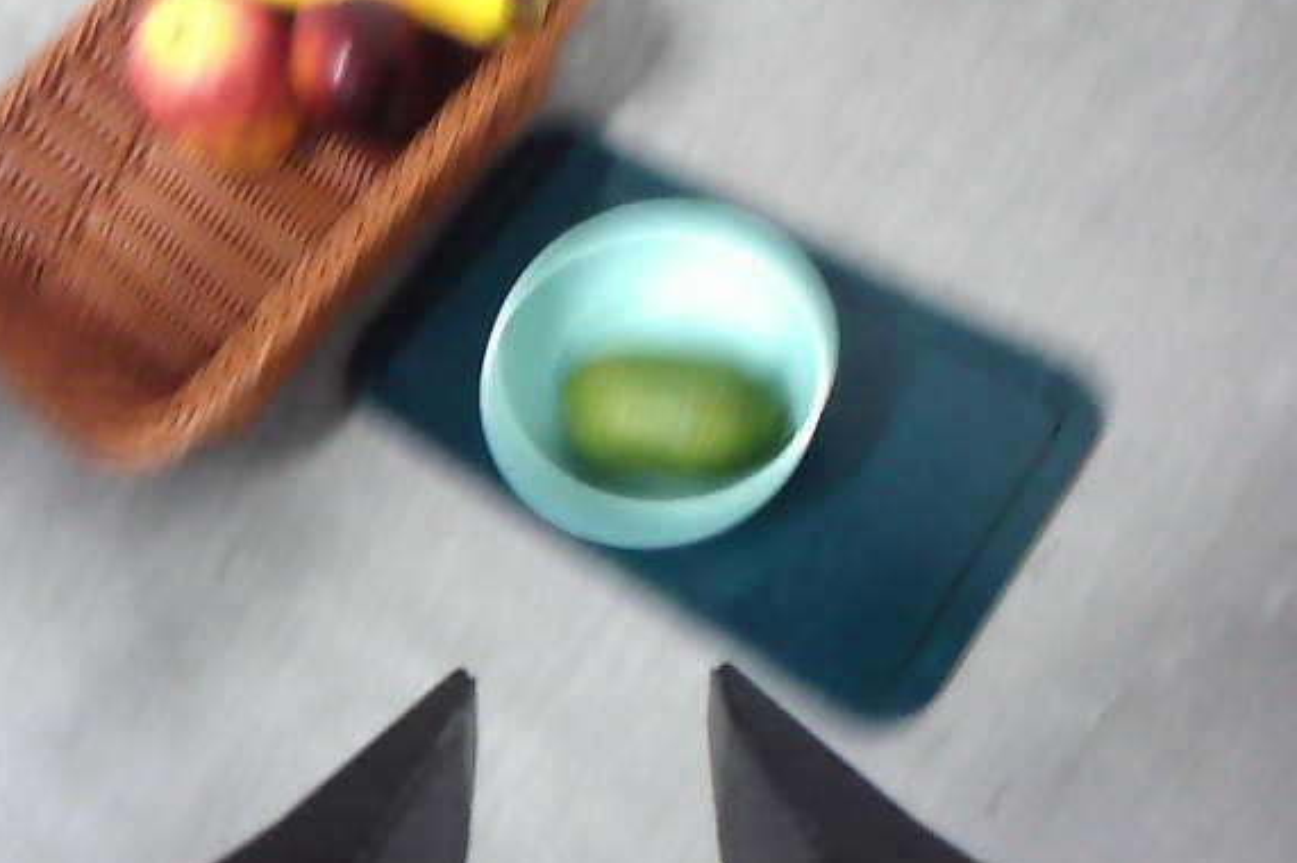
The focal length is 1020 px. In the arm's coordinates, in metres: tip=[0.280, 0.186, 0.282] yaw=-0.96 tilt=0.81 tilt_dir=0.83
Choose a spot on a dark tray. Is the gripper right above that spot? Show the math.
Dark tray: at (936, 525)
Going straight down, the gripper lands at: (745, 838)
Error right in the image ≈ 0.075 m
Error up in the image ≈ 0.105 m
Image right, in the arm's axes = (cos(yaw), sin(yaw)) = (cos(-0.96), sin(-0.96)) = (0.574, -0.819)
Image up, in the arm's axes = (-sin(yaw), cos(yaw)) = (0.819, 0.574)
Move = error right × image right + error up × image up = 0.075 × (0.574, -0.819) + 0.105 × (0.819, 0.574) = (0.129, -0.001) m
Goal = tip + move = (0.280, 0.186) + (0.129, -0.001) = (0.409, 0.185) m
Length of the move = √(0.129² + (-0.001)²) = 0.129 m
Lined up (within 0.02 m)? 0.129 ≥ 0.02, so no
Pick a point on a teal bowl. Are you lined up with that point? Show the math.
Teal bowl: at (523, 405)
Going straight down, the gripper lands at: (745, 838)
Error right in the image ≈ -0.069 m
Error up in the image ≈ 0.144 m
Image right, in the arm's axes = (cos(yaw), sin(yaw)) = (cos(-0.96), sin(-0.96)) = (0.574, -0.819)
Image up, in the arm's axes = (-sin(yaw), cos(yaw)) = (0.819, 0.574)
Move = error right × image right + error up × image up = -0.069 × (0.574, -0.819) + 0.144 × (0.819, 0.574) = (0.078, 0.139) m
Goal = tip + move = (0.280, 0.186) + (0.078, 0.139) = (0.358, 0.325) m
Length of the move = √(0.078² + 0.139²) = 0.159 m
Lined up (within 0.02 m)? 0.159 ≥ 0.02, so no
